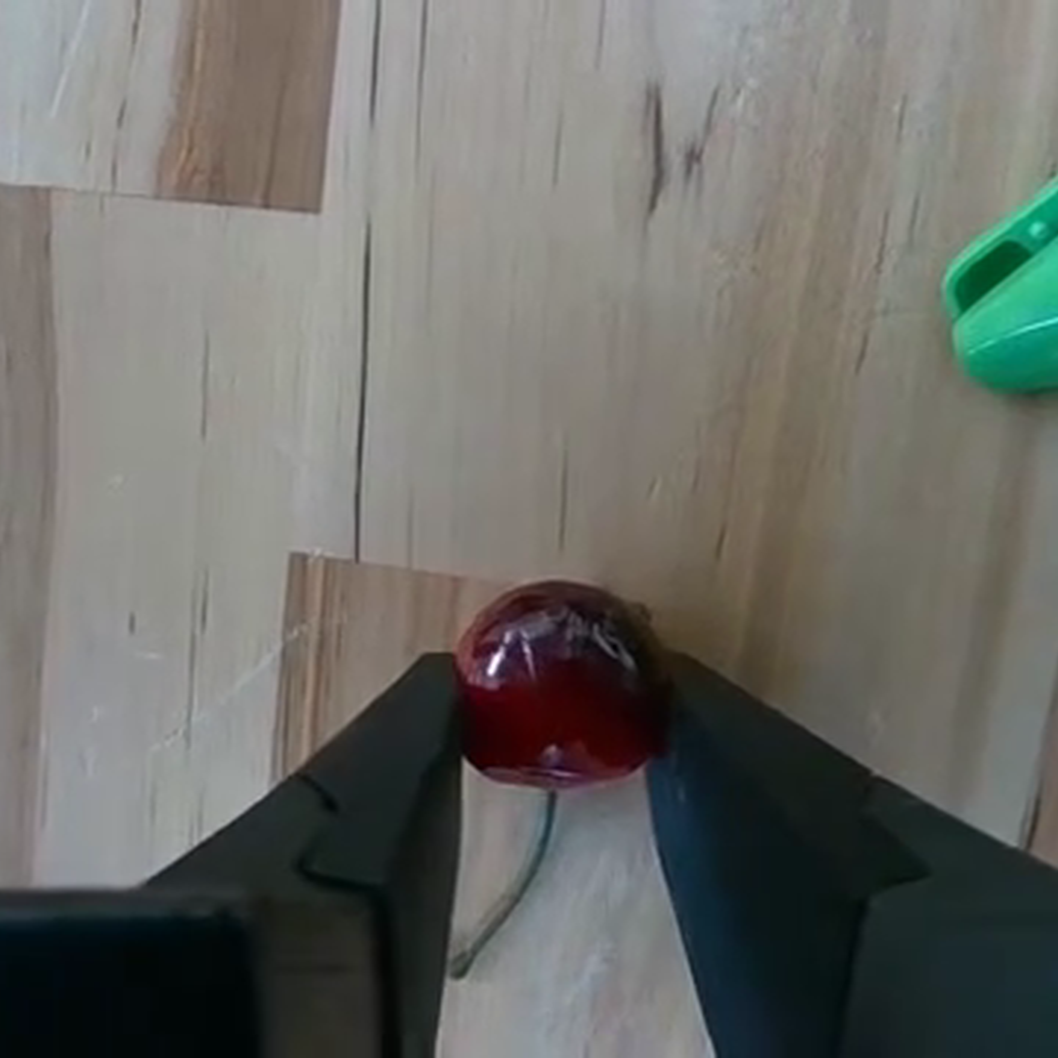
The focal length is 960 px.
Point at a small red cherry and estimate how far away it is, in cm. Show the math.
Position in the image: (565, 692)
Edge pixels: (459, 695), (663, 674)
Size in pixels = sqrt((663 - 459)^2 + (695 - 674)^2) = 205 px
Physical size ≈ 2.1 cm
Distance = focal length * physical size / size in pixels = 960 * 2.1 / 205 = 9.8 cm
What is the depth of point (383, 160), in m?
0.110
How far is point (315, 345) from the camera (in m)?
0.115
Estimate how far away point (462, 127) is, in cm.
10.8
